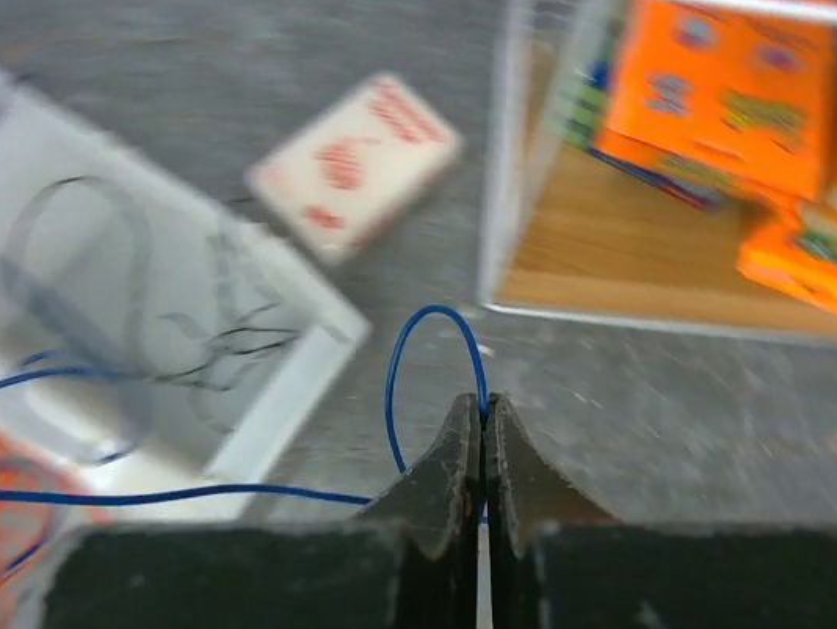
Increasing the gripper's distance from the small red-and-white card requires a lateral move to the right.
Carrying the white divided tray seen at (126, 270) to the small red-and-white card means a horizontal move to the right in the frame.
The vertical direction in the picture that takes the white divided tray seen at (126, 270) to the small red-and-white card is up.
